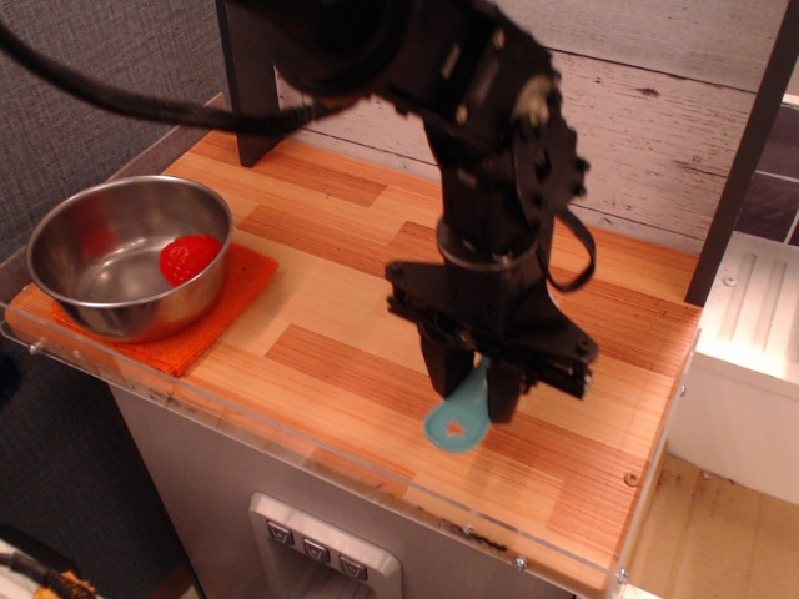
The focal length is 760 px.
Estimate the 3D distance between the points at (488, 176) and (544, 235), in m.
0.06
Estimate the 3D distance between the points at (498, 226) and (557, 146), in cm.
3.5
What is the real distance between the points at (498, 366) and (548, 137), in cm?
11.6
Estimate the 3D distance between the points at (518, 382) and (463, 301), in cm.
4.5
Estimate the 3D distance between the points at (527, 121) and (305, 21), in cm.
9.5
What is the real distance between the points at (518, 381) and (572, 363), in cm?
2.5
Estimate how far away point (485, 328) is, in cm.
32.3
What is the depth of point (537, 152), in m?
0.25
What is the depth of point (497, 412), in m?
0.36
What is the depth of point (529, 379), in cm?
33.9
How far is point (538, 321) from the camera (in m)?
0.32
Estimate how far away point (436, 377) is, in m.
0.37
